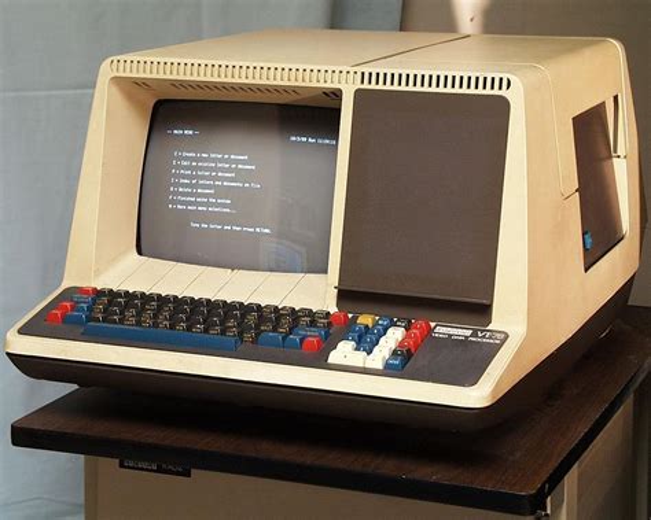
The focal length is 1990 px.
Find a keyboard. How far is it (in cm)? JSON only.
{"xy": [239, 325], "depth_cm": 199.8}
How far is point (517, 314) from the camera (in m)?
1.95
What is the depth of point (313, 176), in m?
2.12
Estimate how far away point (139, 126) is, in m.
2.17
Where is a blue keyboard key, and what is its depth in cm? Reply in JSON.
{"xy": [162, 336], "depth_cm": 199.8}
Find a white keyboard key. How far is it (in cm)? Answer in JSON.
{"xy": [348, 358], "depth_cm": 192.6}
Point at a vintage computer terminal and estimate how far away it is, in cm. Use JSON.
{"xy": [346, 222], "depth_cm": 201.9}
